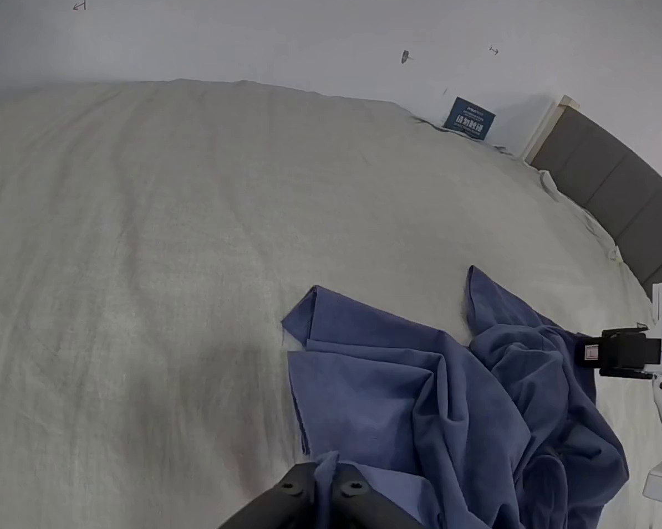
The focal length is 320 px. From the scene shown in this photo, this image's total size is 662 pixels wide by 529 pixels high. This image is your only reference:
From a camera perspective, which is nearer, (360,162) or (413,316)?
(413,316)

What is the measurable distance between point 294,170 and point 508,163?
2.576ft

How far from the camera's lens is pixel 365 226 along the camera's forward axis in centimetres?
35.8

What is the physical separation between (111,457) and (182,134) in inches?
17.14

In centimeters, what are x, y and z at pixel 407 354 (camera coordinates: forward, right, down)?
(22.0, 5.7, 6.5)

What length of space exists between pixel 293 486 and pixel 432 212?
16.31 inches

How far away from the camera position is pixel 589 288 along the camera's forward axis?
457mm

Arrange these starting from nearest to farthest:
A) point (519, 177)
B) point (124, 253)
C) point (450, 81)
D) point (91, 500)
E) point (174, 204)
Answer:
point (91, 500), point (124, 253), point (174, 204), point (519, 177), point (450, 81)

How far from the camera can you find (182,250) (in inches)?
10.19

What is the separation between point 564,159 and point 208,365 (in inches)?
46.34

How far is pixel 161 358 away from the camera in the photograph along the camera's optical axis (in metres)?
0.19

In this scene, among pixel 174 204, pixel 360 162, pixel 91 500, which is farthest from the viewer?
pixel 360 162

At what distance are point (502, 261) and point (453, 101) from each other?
31.26 inches

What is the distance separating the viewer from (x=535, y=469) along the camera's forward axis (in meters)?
0.18

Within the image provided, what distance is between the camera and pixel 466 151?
2.527 ft

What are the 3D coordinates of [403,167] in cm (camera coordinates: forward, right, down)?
(52.3, 12.2, -17.0)

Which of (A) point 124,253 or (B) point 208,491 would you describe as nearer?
(B) point 208,491

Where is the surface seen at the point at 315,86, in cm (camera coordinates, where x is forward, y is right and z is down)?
(87.6, -4.3, -54.7)

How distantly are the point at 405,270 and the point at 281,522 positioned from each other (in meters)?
0.28

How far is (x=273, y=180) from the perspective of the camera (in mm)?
377

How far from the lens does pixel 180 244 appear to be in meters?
0.26

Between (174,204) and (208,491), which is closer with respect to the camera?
(208,491)

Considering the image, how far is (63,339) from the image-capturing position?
6.70 inches
